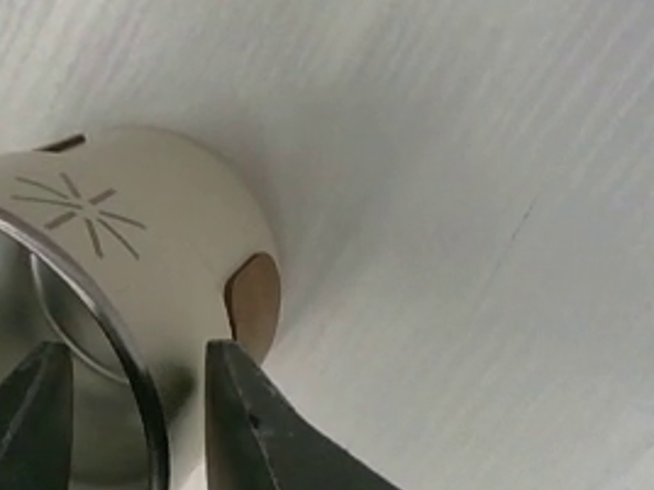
the spot at <433, 408> camera depth	21.2cm.
the spot at <557, 245> camera depth	19.6cm.
the spot at <76, 366> camera depth	21.5cm.
the spot at <118, 30> camera depth	20.4cm.
